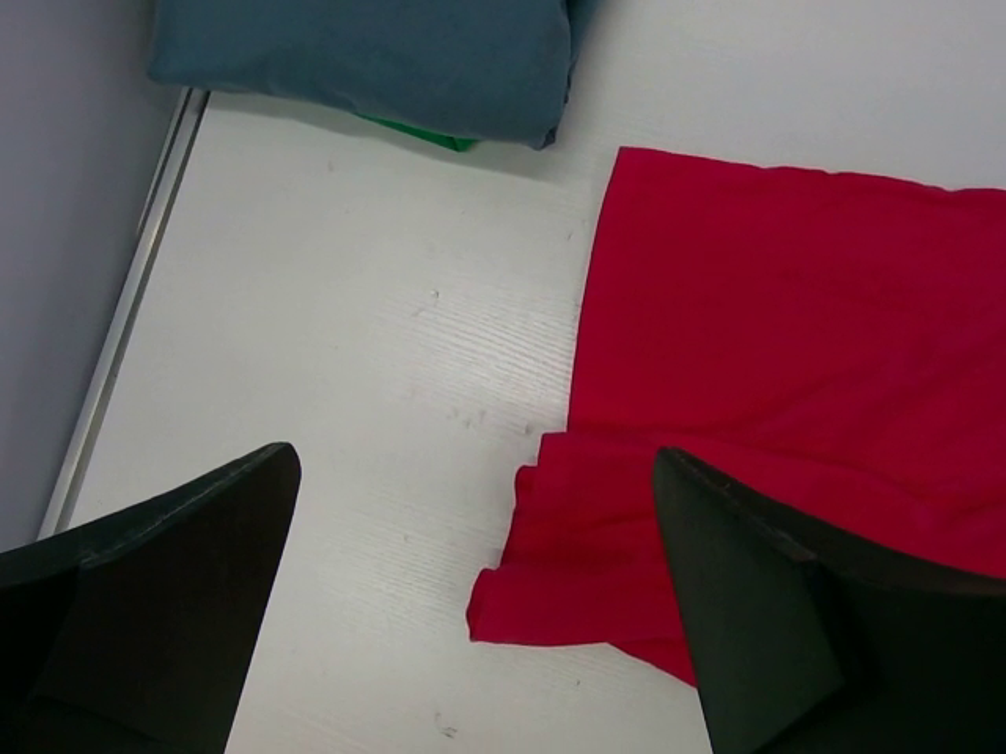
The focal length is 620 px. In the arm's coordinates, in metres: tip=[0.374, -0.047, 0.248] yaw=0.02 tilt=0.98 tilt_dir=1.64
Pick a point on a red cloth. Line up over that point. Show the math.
Red cloth: pixel (791, 325)
Where the gripper would land: (516, 451)
Error right in the picture ≈ 0.160 m
Error up in the picture ≈ 0.073 m
Picture right, in the arm's axes = (cos(yaw), sin(yaw)) = (cos(0.02), sin(0.02)) = (1.000, 0.020)
Picture up, in the arm's axes = (-sin(yaw), cos(yaw)) = (-0.020, 1.000)
Move = error right * picture right + error up * picture up = 0.160 * (1.000, 0.020) + 0.073 * (-0.020, 1.000) = (0.159, 0.076) m
Goal = tip + move = (0.374, -0.047) + (0.159, 0.076) = (0.533, 0.029) m
Length of the move = sqrt(0.159^2 + 0.076^2) = 0.176 m
Lined up already (within 0.02 m)? 0.176 >= 0.02, so no
